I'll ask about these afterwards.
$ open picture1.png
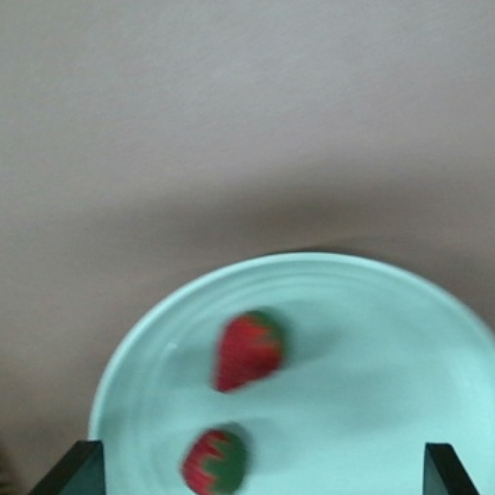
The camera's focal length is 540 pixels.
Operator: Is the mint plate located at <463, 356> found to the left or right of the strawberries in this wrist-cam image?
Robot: right
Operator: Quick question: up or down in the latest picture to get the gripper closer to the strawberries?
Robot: up
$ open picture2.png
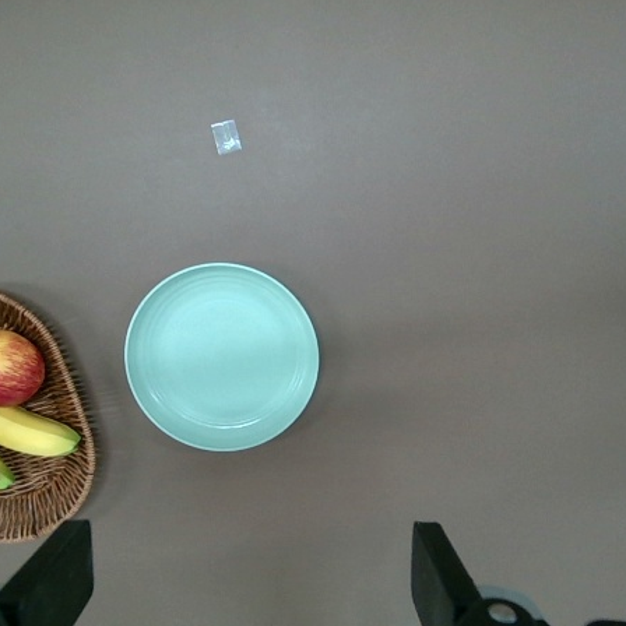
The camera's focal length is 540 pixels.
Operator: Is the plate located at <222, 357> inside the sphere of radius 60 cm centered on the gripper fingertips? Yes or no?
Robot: Yes
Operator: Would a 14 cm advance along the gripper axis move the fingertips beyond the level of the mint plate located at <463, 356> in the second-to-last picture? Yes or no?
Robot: Yes
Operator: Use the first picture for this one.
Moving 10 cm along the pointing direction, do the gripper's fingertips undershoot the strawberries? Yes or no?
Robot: No
